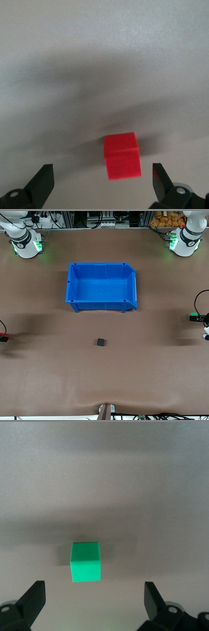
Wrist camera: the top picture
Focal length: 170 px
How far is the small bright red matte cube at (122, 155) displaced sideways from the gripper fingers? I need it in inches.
0.7 inches right.
